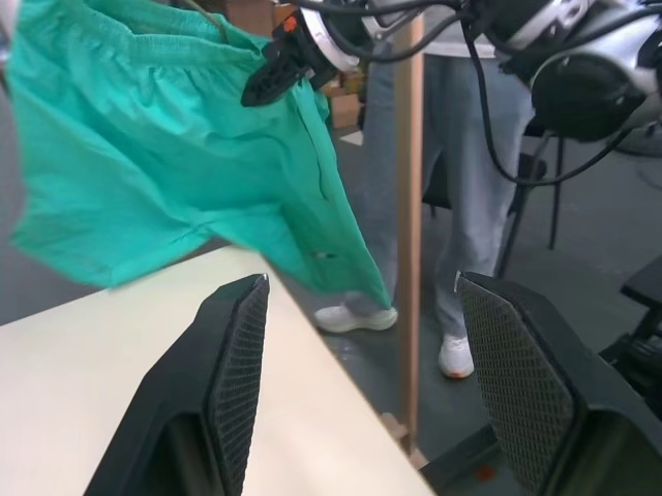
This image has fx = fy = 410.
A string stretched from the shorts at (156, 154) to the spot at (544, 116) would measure 34.7 cm.
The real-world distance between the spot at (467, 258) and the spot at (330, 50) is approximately 75.3 cm.
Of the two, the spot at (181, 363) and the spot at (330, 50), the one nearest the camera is the spot at (181, 363).
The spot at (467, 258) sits 96.1 cm from the camera.
